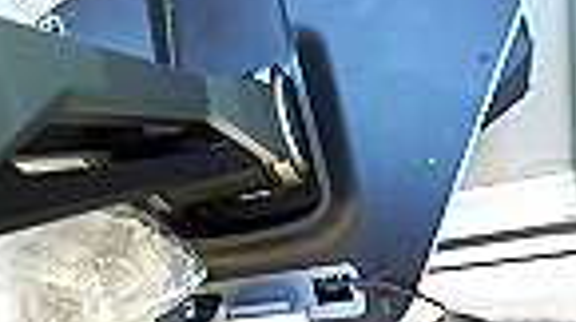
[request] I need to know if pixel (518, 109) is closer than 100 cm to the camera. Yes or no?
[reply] Yes
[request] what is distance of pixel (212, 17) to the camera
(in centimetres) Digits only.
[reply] 49
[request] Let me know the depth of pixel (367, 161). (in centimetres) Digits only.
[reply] 39
